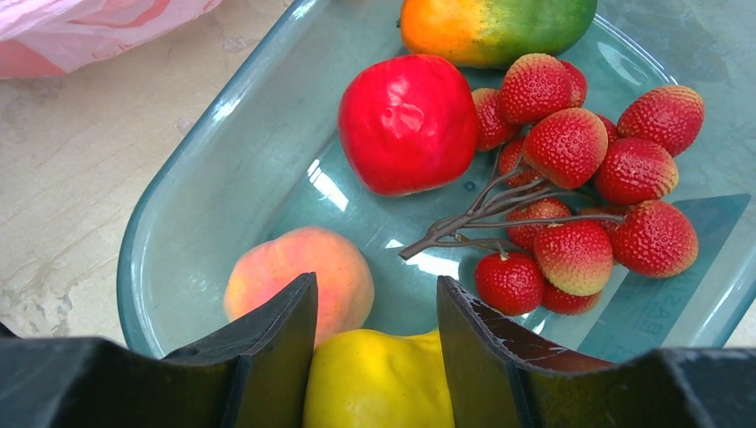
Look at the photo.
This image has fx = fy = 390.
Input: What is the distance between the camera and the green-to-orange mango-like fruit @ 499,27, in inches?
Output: Roughly 8.6 inches.
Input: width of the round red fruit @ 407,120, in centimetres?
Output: Approximately 7.3 centimetres.
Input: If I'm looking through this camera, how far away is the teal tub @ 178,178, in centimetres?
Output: Around 18.3 centimetres.
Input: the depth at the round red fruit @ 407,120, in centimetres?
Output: It's about 19.0 centimetres away.
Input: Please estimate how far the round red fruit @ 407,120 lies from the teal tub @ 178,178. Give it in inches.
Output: Looks like 4.5 inches.
